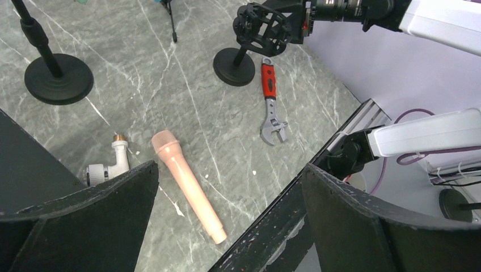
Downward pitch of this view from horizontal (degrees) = 61
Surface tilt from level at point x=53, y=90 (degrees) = 8
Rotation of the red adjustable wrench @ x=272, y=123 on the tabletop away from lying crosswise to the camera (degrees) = 85
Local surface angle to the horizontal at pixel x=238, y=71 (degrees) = 5
